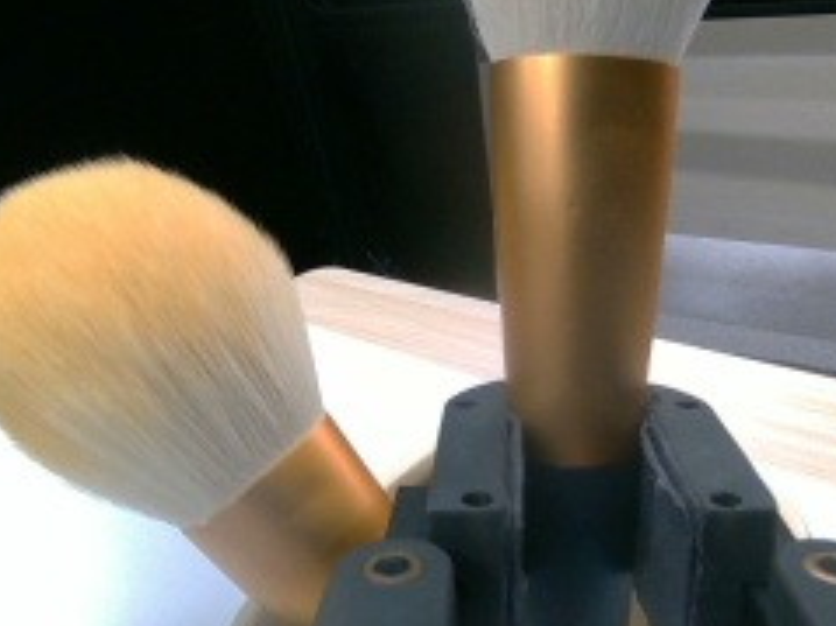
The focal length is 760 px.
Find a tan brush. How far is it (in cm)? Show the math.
Position in the image: (134, 410)
Opposite edges: (85, 488), (278, 257)
Apparent size = √((278 - 85)² + (488 - 257)²) = 301 px
Real size ≈ 4.3 cm
Distance = focal length × real size / apparent size = 760 × 4.3 / 301 = 10.9 cm
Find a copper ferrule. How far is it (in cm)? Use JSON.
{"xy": [582, 246], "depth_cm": 8.4}
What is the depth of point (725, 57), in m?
1.277
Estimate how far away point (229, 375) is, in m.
0.106
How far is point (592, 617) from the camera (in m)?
0.100
